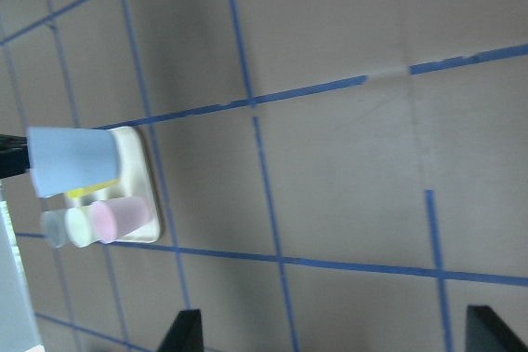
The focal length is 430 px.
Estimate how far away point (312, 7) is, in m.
0.536
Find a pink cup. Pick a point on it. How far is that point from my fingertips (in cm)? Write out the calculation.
Where the fingertips would meet: pixel (331, 317), depth ≈ 16.0 cm
Pink cup: pixel (118, 217), depth ≈ 74.6 cm
Forward = object depth - fingertip depth = 74.6 - 16.0 = 58.6 cm
Right of the fingertips ≈ -32.4 cm
Down from the fingertips ≈ 3.8 cm
Straight-line distance = sqrt(forward^2 + right^2 + down^2) = sqrt(58.6^2 + (-32.4)^2 + 3.8^2) = 67.1 cm
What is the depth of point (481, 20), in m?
0.432
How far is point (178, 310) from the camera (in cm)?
82.4
